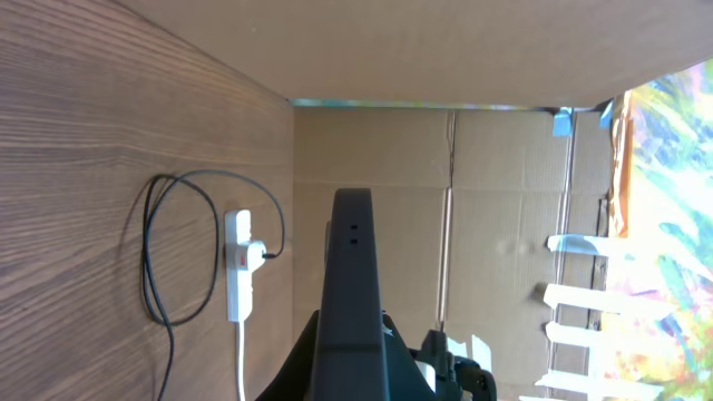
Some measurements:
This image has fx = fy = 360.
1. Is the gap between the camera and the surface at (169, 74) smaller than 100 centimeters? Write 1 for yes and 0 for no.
1
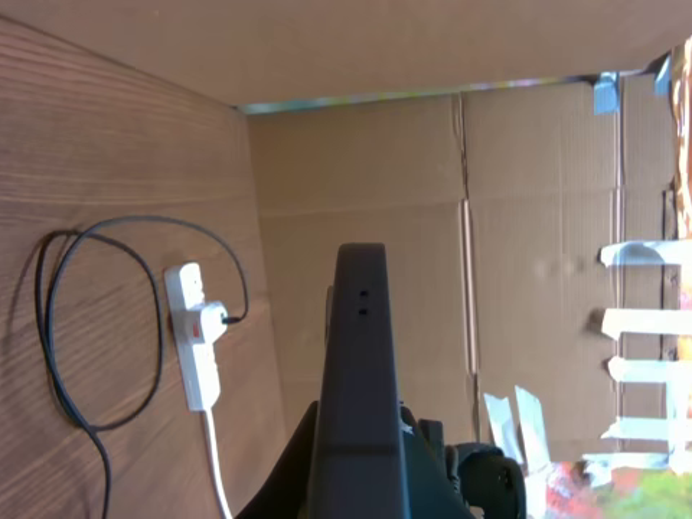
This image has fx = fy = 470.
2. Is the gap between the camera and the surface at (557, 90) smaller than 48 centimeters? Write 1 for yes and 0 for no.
0
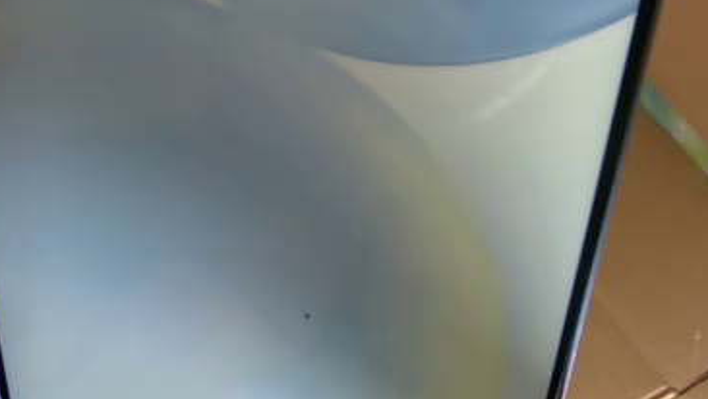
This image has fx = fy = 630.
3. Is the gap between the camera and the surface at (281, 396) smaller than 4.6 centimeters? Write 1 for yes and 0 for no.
0
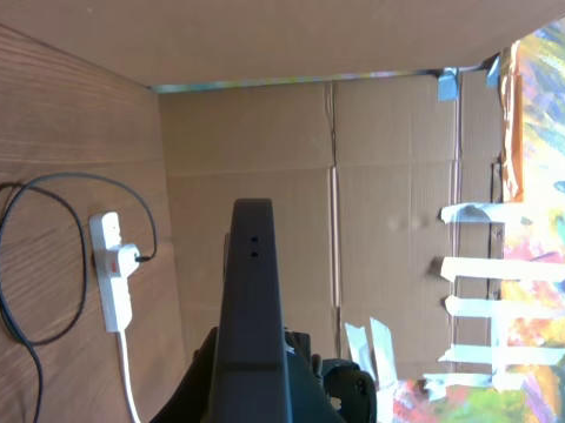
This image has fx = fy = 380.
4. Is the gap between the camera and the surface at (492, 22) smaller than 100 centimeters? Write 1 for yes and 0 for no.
1
